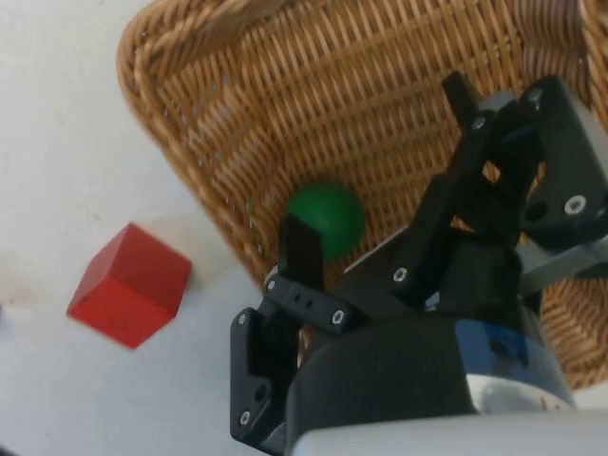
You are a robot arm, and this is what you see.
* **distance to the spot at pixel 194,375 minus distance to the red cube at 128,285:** 5 inches
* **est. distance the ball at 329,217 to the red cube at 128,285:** 5 inches
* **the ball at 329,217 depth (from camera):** 11 inches
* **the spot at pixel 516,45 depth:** 11 inches
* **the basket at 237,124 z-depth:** 11 inches
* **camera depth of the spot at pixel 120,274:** 13 inches
